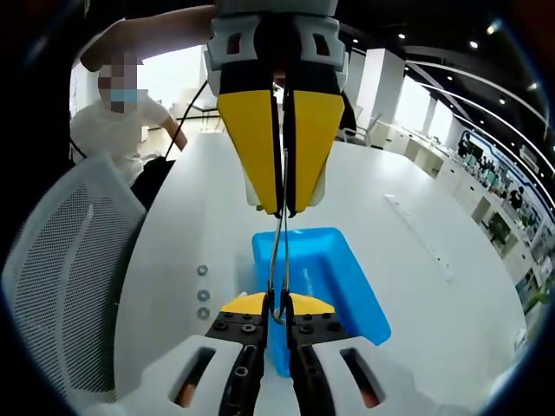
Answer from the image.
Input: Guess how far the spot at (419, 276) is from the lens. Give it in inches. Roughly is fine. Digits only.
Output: 10
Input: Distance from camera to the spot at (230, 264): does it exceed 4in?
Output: yes
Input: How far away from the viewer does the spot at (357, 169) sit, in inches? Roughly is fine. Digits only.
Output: 23
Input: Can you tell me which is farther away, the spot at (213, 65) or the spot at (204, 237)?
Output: spot at (204, 237)
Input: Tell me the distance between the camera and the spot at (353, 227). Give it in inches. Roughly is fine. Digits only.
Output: 13
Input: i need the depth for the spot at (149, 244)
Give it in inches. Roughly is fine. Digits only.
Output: 9
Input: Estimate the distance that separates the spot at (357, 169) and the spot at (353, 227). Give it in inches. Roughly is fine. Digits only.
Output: 13
